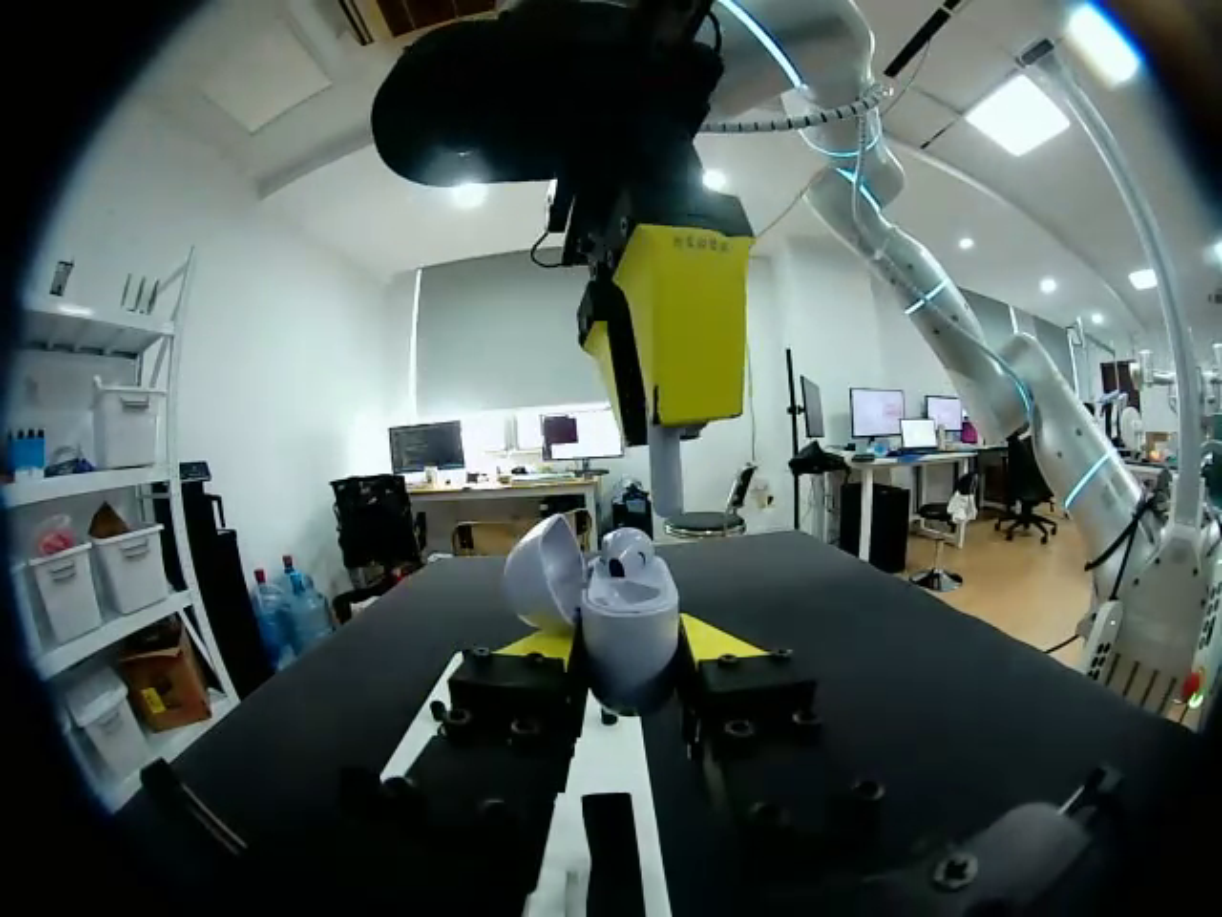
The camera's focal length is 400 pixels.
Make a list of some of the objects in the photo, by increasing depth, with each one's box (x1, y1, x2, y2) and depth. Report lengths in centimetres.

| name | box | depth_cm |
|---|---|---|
| white earbud | [600, 527, 655, 579] | 10.4 |
| black office chair | [664, 464, 756, 541] | 166.7 |
| black office chair | [911, 470, 978, 592] | 173.7 |
| black computer tower | [838, 483, 909, 573] | 203.0 |
| white desk | [829, 449, 978, 562] | 209.5 |
| computer monitor | [800, 376, 825, 439] | 223.3 |
| computer monitor | [901, 418, 938, 449] | 229.8 |
| computer monitor | [850, 388, 905, 437] | 242.2 |
| computer monitor | [390, 420, 466, 474] | 257.0 |
| computer monitor | [926, 395, 962, 432] | 267.2 |
| computer monitor | [542, 407, 624, 460] | 267.6 |

